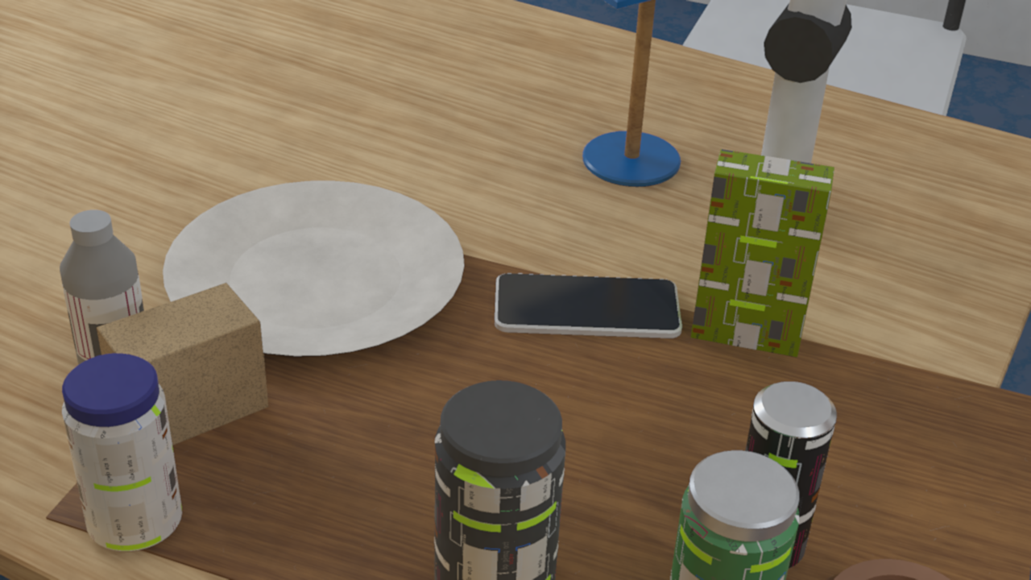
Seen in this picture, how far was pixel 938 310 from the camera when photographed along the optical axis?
3.977 ft

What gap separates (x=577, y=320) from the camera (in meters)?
1.17

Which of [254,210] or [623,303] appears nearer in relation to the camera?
[623,303]

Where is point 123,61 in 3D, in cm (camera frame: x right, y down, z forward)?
(-42.8, -25.0, 152.0)

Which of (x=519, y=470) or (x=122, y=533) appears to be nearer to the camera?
(x=519, y=470)

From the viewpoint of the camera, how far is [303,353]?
1.10 meters

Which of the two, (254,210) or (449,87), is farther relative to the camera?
(449,87)

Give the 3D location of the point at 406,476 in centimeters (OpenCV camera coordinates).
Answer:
(-8.0, 13.7, 102.3)

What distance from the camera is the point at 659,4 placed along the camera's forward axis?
3.50 m

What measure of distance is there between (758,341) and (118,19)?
34.32 inches

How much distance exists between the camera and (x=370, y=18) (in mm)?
1627

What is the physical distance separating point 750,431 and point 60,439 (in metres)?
0.51

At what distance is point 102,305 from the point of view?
41.66 inches

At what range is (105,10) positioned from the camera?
1.62m

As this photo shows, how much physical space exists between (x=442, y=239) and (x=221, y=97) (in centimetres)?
37.0

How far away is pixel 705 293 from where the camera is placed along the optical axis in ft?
3.72

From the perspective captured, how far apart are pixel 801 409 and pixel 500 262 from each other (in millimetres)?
415
